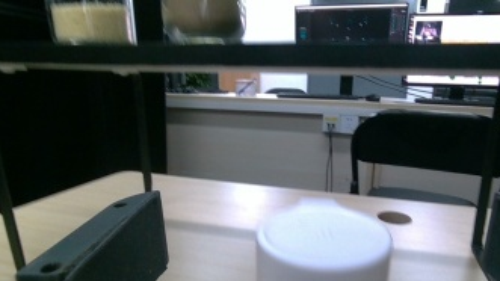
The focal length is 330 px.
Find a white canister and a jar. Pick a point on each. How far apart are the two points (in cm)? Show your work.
White canister: at (324, 243), depth ≈ 13.4 cm
Jar: at (201, 21), depth ≈ 22.1 cm
Gap in the image plane ≈ 15.2 cm
Depth gap = 22.1 - 13.4 = 8.7 cm
Total distance = √(gap in the image plane² + depth gap²) = √(15.2² + 8.7²) = 17.5 cm
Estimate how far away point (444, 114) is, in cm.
82.2
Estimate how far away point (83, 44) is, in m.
0.235
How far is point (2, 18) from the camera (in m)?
1.158
